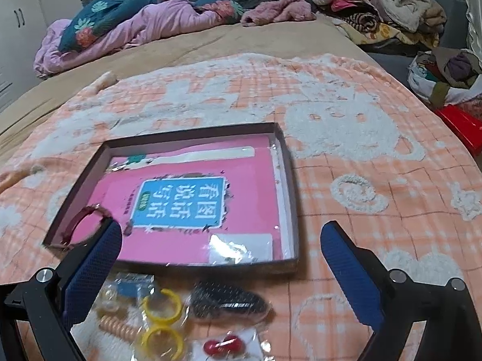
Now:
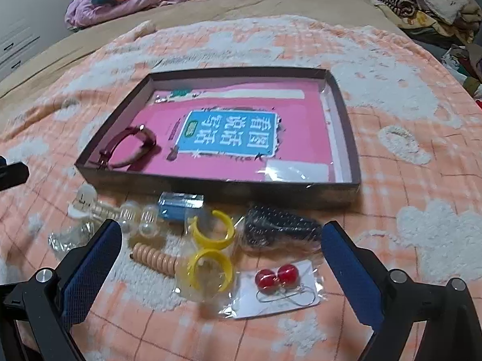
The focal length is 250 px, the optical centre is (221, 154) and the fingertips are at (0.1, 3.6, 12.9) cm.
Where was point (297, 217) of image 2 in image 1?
[239, 290]
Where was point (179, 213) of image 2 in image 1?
[133, 292]
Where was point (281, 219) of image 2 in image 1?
[224, 294]
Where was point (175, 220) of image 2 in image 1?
[132, 297]
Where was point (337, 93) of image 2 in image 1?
[285, 150]
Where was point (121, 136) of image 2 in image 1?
[79, 216]
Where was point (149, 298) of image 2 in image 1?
out of view
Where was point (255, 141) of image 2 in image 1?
[203, 211]
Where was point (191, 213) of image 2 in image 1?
[142, 293]
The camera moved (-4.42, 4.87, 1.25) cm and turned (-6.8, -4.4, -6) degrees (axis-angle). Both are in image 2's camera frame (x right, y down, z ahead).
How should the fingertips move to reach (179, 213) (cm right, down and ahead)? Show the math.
Match in image 1: (133, 292)
Lens distortion: too large to triangulate
Estimated depth ≈ 21.6 cm
Right of the camera = (x - centre x) × depth / focal length = (179 - 221) × 21.6 / 250 = -3.6 cm
Down from the camera = (y - centre y) × depth / focal length = (213 - 154) × 21.6 / 250 = 5.1 cm
From the fingertips = (right, down, depth) - fingertips = (-3.6, 5.1, 21.6) - (0.1, 3.6, 12.9) = (-3.7, 1.5, 8.7) cm
Is that point where the fingertips would close? no
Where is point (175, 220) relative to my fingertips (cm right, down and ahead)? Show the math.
Match in image 1: (132, 297)
Lens distortion: too large to triangulate
Estimated depth ≈ 21.9 cm
Right of the camera ≈ -4.1 cm
Down from the camera ≈ 6.0 cm
From the fingertips = (right, down, depth) - fingertips = (-4.1, 6.0, 21.9) - (0.1, 3.6, 12.9) = (-4.2, 2.4, 9.0) cm
Is that point where the fingertips would close? no
